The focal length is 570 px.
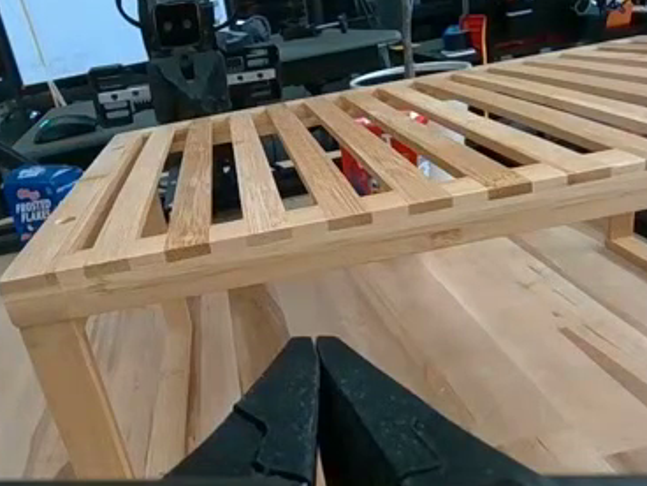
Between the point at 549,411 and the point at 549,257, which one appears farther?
the point at 549,257

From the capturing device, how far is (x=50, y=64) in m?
2.906

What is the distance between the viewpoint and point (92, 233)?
0.217 metres

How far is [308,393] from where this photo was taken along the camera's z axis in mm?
79

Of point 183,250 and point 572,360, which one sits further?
point 572,360

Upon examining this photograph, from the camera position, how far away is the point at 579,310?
0.421 metres

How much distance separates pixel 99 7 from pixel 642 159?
10.415 feet

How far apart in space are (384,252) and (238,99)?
41.2 centimetres

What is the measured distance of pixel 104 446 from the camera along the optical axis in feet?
0.685

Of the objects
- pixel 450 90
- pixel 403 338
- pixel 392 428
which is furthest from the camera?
pixel 403 338

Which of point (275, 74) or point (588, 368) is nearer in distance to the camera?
point (588, 368)

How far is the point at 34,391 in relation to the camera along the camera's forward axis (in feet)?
1.320

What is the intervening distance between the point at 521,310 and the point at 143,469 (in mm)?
283

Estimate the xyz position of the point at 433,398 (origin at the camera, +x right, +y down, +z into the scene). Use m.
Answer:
(0.065, 0.094, 0.352)

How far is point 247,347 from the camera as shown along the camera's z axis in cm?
42.6

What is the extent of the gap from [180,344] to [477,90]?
28.0 cm

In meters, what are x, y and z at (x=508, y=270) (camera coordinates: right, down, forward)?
(0.151, 0.023, 0.489)

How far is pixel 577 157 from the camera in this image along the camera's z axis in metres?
0.217

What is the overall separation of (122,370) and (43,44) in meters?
3.006

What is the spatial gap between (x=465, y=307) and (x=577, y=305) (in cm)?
7.6

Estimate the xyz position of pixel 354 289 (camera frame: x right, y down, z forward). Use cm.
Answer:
(2.4, 4.0, 48.9)

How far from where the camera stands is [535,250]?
0.514 meters

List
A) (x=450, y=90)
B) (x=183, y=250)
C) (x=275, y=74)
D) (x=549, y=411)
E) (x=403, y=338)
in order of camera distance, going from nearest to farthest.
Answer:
(x=183, y=250) → (x=549, y=411) → (x=450, y=90) → (x=403, y=338) → (x=275, y=74)
